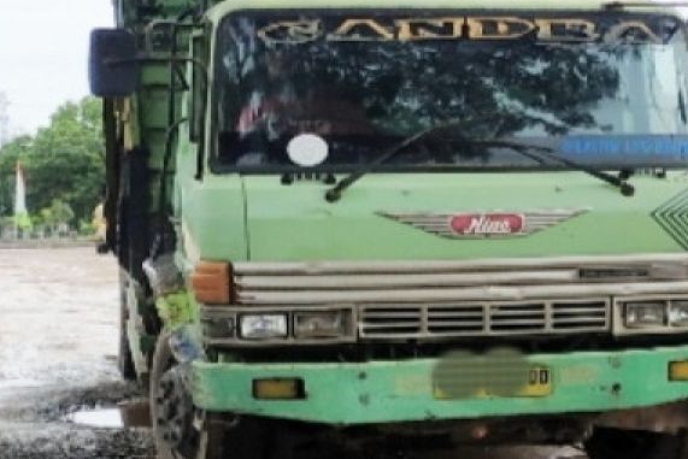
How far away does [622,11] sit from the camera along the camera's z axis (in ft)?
18.4

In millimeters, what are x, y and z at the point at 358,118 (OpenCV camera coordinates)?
(58, -447, 5258)

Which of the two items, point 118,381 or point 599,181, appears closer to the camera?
point 599,181

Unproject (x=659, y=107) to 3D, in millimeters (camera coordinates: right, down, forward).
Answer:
(1327, -510, 5507)

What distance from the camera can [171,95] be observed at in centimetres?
621

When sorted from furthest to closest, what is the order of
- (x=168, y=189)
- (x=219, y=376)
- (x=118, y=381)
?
(x=118, y=381) → (x=168, y=189) → (x=219, y=376)

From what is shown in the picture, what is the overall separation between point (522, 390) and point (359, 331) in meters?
0.66

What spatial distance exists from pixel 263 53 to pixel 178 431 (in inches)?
67.3

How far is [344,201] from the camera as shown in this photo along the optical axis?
4.94m

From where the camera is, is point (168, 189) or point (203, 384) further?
point (168, 189)

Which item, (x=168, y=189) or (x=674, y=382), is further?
(x=168, y=189)

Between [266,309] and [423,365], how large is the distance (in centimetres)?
63

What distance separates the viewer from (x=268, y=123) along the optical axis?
17.1ft

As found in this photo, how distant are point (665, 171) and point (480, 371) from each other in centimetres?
119

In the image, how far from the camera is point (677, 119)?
550 cm

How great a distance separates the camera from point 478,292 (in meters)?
4.94

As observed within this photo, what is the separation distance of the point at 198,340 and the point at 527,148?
5.04 feet

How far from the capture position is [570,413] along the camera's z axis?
16.7 ft

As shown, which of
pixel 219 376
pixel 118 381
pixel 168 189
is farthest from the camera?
pixel 118 381

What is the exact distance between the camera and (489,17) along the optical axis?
552cm

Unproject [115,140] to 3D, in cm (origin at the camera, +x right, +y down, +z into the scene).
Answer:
(-136, -53, 769)

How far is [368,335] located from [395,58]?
1207 mm

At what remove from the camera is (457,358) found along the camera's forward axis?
4.93m
